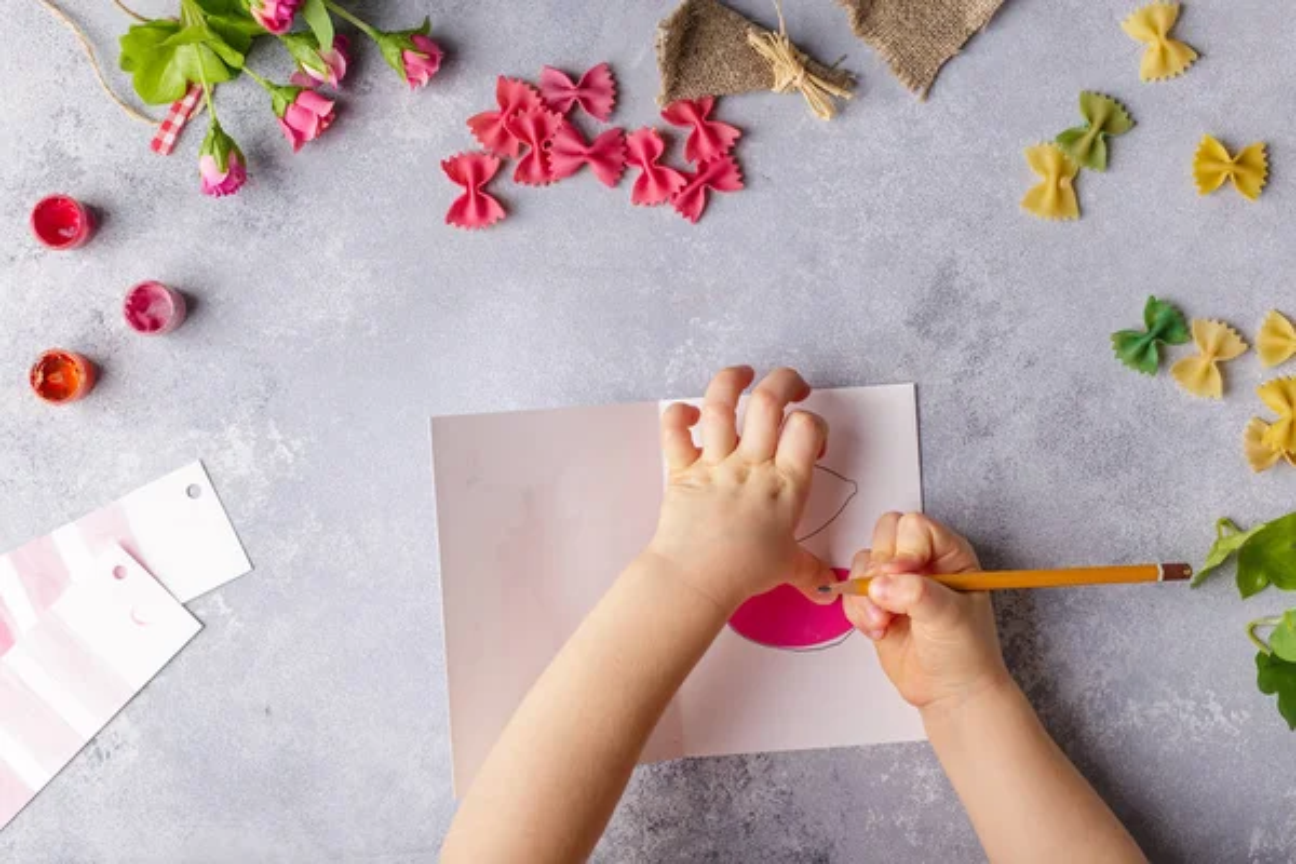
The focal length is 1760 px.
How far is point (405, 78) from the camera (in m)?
0.84
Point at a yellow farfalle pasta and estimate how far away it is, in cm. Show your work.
Location: (1208, 359)
Endpoints: (1193, 394), (1225, 325)
Apparent span = √((1225 − 1193)² + (394 − 325)²) = 76 px
Real span ≈ 3.7 cm
Distance from the camera = focal length × real span / apparent span = 1760 × 3.7 / 76 = 85.7 cm
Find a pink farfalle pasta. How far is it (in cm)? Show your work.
Location: (579, 91)
Endpoints: (541, 87), (614, 96)
Apparent span = √((614 − 541)² + (96 − 87)²) = 74 px
Real span ≈ 3.5 cm
Distance from the camera = focal length × real span / apparent span = 1760 × 3.5 / 74 = 83.2 cm
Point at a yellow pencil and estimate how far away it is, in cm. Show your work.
Location: (1040, 577)
Endpoints: (819, 590), (1191, 569)
Apparent span = √((1191 − 819)² + (590 − 569)²) = 373 px
Real span ≈ 16.8 cm
Distance from the camera = focal length × real span / apparent span = 1760 × 16.8 / 373 = 79.3 cm
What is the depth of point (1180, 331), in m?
0.84
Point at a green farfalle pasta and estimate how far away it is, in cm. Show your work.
Location: (1150, 338)
Endpoints: (1126, 363), (1178, 309)
Apparent span = √((1178 − 1126)² + (363 − 309)²) = 75 px
Real span ≈ 3.6 cm
Distance from the camera = focal length × real span / apparent span = 1760 × 3.6 / 75 = 84.5 cm
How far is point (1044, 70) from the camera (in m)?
0.84
